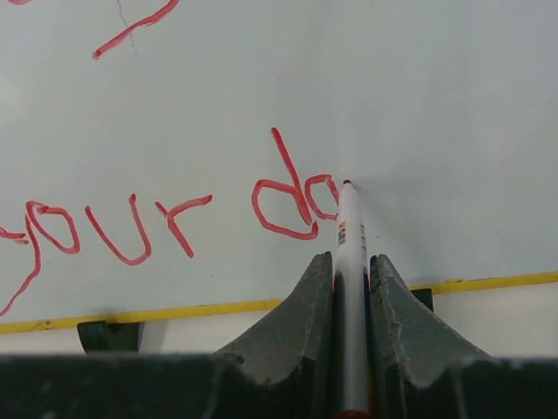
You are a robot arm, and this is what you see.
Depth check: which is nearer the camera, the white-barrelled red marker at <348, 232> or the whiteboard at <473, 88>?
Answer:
Of the white-barrelled red marker at <348, 232> and the whiteboard at <473, 88>, the shallower in depth is the white-barrelled red marker.
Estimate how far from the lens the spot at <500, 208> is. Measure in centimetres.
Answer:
The z-distance from the camera to the spot at <500, 208> is 22.0cm.
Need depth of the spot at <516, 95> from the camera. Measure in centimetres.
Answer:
The spot at <516, 95> sits 19.4cm from the camera.
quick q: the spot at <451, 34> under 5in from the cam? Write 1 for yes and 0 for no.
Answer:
0
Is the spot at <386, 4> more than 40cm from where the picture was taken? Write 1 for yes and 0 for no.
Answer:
0
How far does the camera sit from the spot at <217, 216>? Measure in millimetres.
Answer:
The spot at <217, 216> lies at roughly 237mm from the camera.
